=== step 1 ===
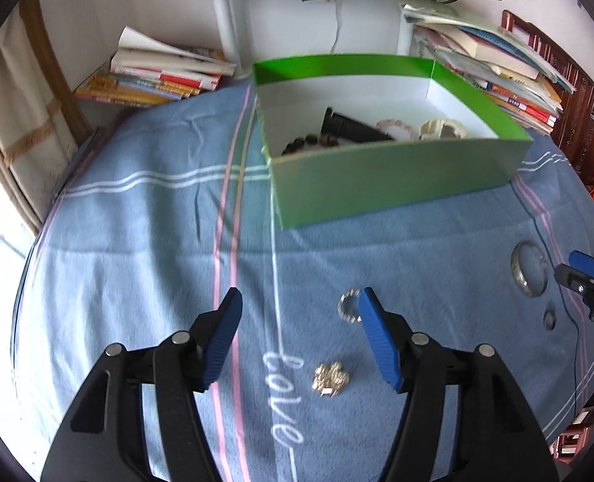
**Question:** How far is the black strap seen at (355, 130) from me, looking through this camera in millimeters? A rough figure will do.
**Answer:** 221 mm

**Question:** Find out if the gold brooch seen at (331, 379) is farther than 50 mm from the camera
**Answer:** Yes

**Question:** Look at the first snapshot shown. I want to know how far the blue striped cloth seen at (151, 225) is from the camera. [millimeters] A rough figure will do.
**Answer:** 200 mm

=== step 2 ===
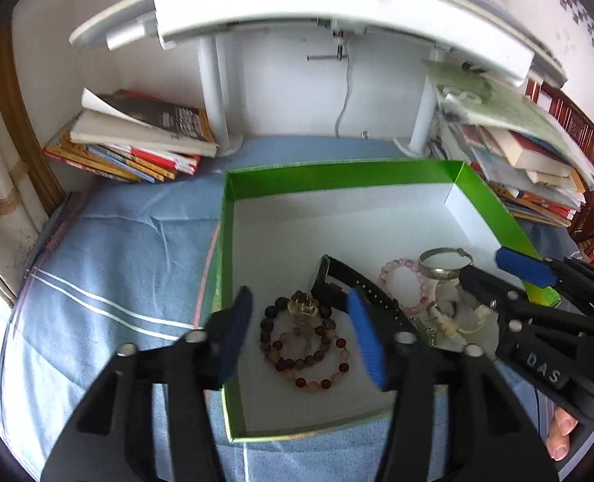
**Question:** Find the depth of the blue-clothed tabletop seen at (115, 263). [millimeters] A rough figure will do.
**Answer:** 221 mm

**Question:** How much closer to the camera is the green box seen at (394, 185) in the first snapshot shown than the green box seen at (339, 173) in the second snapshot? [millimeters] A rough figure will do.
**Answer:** 55 mm

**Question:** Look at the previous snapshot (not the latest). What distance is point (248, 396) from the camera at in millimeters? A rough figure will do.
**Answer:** 130 mm

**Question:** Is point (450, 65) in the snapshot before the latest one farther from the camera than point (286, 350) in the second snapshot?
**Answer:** Yes

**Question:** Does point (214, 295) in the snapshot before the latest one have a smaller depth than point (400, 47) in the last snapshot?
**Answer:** Yes

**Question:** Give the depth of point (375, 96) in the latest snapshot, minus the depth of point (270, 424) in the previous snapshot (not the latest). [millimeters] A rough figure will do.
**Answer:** 245 mm

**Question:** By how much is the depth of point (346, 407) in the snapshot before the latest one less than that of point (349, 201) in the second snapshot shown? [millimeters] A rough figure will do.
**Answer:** 130 mm

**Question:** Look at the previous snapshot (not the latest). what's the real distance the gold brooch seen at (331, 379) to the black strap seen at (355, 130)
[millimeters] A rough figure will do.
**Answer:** 221 mm

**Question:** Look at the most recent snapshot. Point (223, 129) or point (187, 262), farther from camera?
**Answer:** Point (223, 129)

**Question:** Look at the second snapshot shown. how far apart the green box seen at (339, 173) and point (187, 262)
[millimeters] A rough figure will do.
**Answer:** 175 mm

